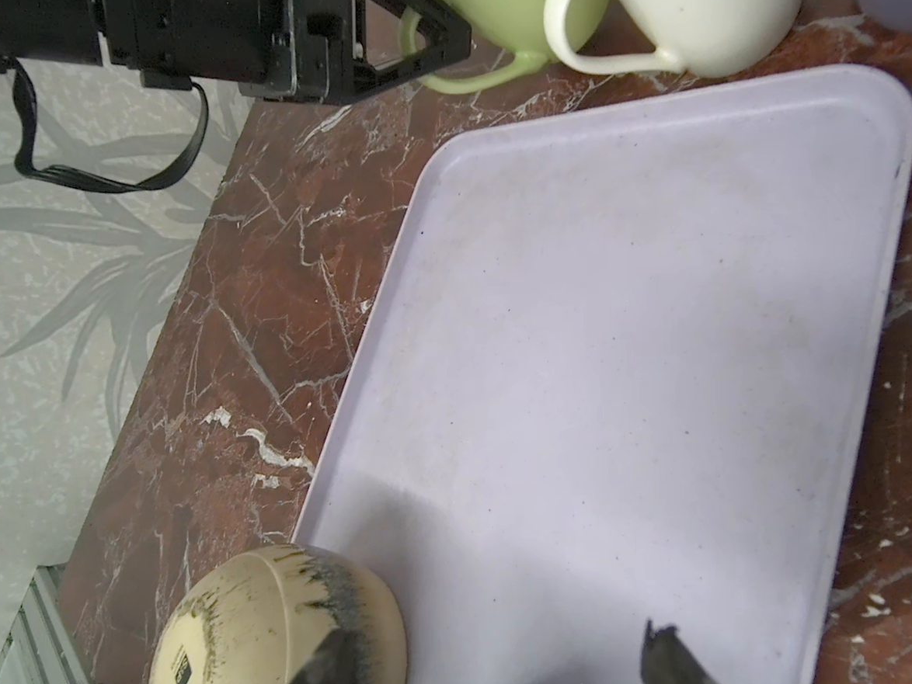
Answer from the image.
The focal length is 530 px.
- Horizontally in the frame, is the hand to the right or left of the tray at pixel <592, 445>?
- Left.
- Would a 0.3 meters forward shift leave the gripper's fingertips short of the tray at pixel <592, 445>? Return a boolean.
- False
